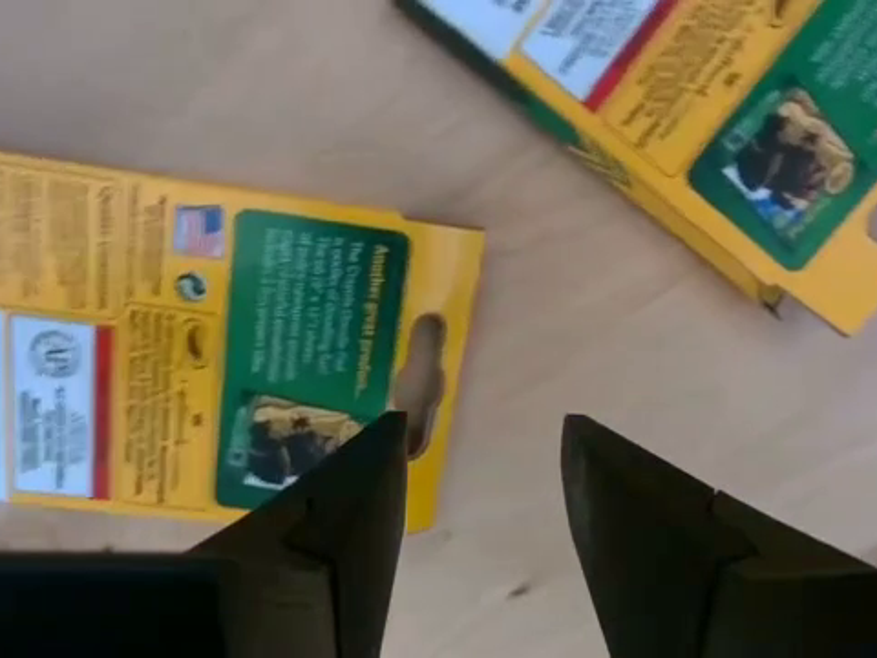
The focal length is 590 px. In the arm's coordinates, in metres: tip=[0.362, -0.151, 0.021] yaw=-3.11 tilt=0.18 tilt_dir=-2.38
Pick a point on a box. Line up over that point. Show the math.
Box: pixel (143, 331)
Where the gripper would land: (461, 401)
Offset right in the picture ≈ -0.062 m
Offset up in the picture ≈ 0.020 m
Picture right, in the arm's axes = (cos(yaw), sin(yaw)) = (cos(-3.11), sin(-3.11)) = (-1.000, -0.032)
Picture up, in the arm's axes = (-sin(yaw), cos(yaw)) = (0.032, -1.000)
Move = offset right * picture right + offset up * picture up = -0.062 * (-1.000, -0.032) + 0.020 * (0.032, -1.000) = (0.063, -0.018) m
New position = tip + move = (0.362, -0.151) + (0.063, -0.018) = (0.425, -0.169) m
Distance to move = sqrt(0.063^2 + (-0.018)^2) = 0.066 m
Lined up before the move (within 0.02 m)? 0.066 >= 0.02, so no
